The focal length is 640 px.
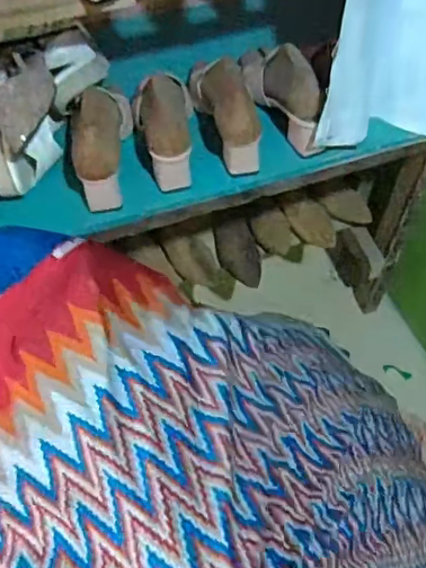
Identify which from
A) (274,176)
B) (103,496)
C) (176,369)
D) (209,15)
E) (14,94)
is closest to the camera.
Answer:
(103,496)

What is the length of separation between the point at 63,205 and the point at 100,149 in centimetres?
11.2

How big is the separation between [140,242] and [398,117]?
1.810 feet

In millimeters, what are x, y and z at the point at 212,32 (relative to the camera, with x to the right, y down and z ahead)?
(-1, -448, 1120)

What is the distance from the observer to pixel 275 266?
1531 millimetres

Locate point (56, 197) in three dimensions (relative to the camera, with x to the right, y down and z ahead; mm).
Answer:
(-206, -114, 849)

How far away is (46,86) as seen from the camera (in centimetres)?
78.9

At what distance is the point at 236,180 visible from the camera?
2.936 feet

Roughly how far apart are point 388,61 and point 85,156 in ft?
1.468

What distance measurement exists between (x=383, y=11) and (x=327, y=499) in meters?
0.623

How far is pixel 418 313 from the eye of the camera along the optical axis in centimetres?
136.0

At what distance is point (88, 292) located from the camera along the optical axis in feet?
2.434

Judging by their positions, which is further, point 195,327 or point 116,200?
point 116,200

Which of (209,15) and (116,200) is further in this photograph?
(209,15)

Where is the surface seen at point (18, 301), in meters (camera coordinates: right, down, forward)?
(-0.227, 0.020, 0.757)

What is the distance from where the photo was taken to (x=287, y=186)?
93.1cm

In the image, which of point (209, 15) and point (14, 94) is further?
point (209, 15)

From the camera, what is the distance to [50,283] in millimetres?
762

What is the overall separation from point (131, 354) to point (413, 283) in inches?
33.06

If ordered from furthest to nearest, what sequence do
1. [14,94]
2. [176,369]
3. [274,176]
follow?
[274,176]
[14,94]
[176,369]

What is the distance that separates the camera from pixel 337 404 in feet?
2.443

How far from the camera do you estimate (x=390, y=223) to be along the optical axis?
3.987 ft

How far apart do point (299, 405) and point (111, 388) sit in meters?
0.207
